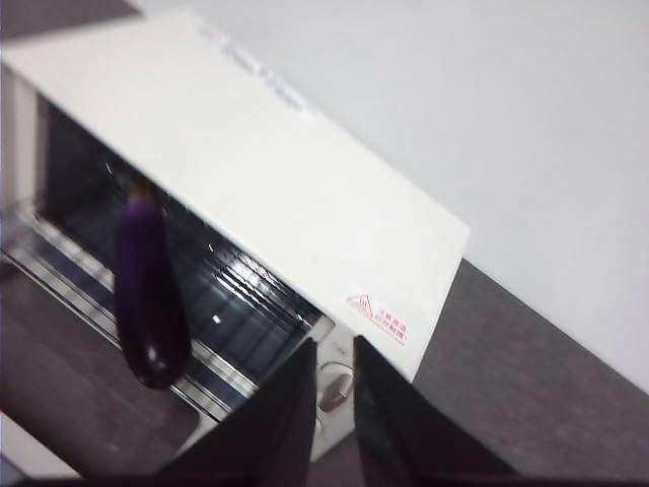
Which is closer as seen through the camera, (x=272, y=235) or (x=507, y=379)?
(x=272, y=235)

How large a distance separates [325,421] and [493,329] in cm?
41.3

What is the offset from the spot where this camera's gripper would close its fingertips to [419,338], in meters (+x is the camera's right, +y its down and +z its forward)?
(0.060, 0.038, 0.200)

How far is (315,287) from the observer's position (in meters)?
0.310

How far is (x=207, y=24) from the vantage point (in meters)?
0.472

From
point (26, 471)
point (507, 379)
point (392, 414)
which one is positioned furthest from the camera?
point (507, 379)

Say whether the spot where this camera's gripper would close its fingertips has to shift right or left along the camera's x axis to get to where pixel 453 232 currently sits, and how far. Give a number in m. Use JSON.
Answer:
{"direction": "right", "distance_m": 0.114}

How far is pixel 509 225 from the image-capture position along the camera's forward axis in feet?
2.352

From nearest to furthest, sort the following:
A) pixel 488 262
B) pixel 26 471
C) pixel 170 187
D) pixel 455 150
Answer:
pixel 170 187 → pixel 26 471 → pixel 455 150 → pixel 488 262

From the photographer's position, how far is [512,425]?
0.592 meters

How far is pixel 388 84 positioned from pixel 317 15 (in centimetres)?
14.4

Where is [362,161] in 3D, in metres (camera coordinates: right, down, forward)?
(0.029, -0.078, 0.441)

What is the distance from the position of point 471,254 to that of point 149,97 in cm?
57.5

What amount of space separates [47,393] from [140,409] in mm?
75

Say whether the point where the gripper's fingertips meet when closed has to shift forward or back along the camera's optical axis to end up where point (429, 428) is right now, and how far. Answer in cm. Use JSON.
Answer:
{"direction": "back", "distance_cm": 4.7}

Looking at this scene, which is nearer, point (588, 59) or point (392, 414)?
point (392, 414)

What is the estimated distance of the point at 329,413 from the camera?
35.9cm

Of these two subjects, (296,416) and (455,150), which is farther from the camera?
(455,150)

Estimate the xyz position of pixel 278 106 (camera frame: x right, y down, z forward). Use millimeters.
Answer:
(-52, -130, 437)

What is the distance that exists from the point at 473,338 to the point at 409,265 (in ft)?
1.133

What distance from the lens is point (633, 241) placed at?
652 mm

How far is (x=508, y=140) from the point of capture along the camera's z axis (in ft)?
2.136

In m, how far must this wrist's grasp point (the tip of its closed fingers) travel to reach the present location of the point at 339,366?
0.211

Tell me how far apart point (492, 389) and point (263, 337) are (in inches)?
13.22

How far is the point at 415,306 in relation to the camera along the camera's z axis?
34.3 cm

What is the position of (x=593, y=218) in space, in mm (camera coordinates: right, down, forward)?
(374, -34, 658)

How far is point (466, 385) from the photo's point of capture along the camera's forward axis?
60.1cm
